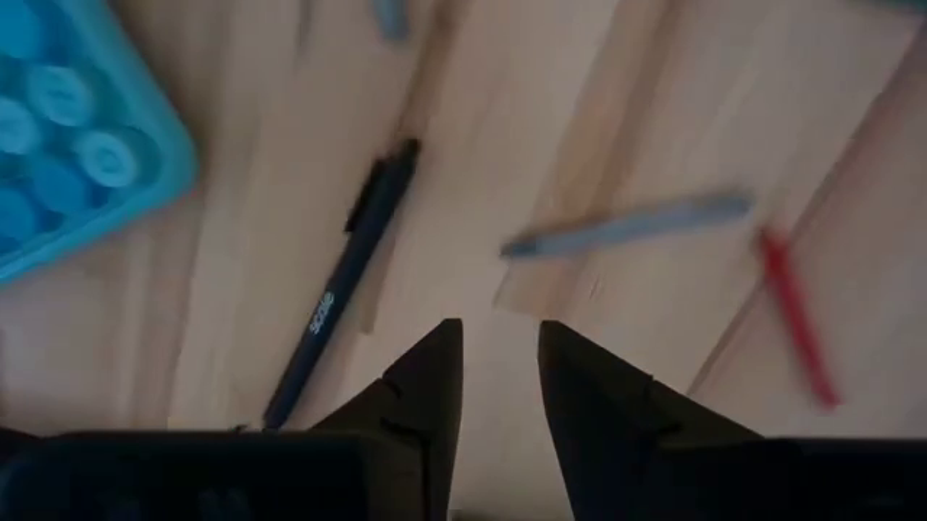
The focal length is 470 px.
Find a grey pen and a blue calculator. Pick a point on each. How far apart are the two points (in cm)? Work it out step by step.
Grey pen: at (710, 210), depth ≈ 16.6 cm
Blue calculator: at (97, 158), depth ≈ 13.5 cm
Offset across the image ≈ 19.5 cm
Depth offset = 16.6 - 13.5 = 3.1 cm
Straight-line distance = √(offset across the image² + depth offset²) = √(19.5² + 3.1²) = 19.7 cm
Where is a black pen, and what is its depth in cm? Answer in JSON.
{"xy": [394, 168], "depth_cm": 15.9}
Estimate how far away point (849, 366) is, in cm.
19.5
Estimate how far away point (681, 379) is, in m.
0.197
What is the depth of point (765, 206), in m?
0.168
